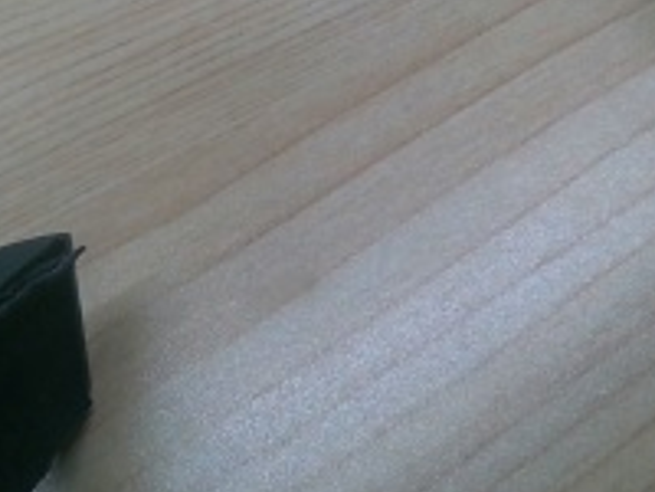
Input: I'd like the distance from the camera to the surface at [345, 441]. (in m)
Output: Approximately 0.095 m.
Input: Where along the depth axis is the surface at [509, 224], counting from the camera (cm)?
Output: 10.7 cm or so.
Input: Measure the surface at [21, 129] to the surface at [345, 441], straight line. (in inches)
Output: Somewhere around 2.9 in.
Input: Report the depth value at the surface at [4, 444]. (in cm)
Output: It's roughly 7.2 cm from the lens.
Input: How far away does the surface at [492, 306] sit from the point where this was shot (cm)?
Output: It's about 10.2 cm away.
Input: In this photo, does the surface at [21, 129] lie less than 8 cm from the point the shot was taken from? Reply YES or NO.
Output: NO.
